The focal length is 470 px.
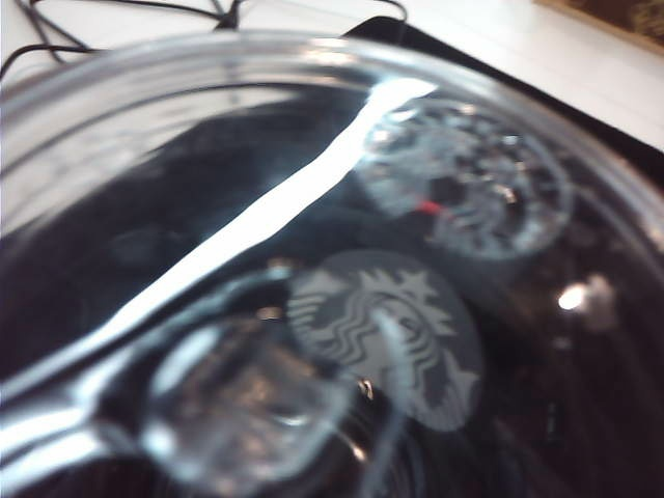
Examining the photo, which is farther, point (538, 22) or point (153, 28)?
point (538, 22)

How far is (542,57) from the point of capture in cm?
34.9

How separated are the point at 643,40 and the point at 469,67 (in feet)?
0.589

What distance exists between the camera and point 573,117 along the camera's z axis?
29.9 cm

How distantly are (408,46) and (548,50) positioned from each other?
0.118 meters

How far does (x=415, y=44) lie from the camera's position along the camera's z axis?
323 millimetres

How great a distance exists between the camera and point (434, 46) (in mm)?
325

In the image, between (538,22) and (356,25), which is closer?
(356,25)

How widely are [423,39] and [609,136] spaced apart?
13.7cm

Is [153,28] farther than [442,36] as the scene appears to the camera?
No

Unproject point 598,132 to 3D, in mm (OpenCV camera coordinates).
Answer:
(160, -73, 294)

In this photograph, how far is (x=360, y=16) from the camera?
342 millimetres

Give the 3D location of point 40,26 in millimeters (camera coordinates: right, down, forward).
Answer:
(-175, -131, 274)

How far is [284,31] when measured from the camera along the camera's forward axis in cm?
31.3

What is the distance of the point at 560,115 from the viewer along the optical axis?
298 millimetres

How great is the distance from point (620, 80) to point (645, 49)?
6.9 centimetres

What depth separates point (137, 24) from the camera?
0.954ft

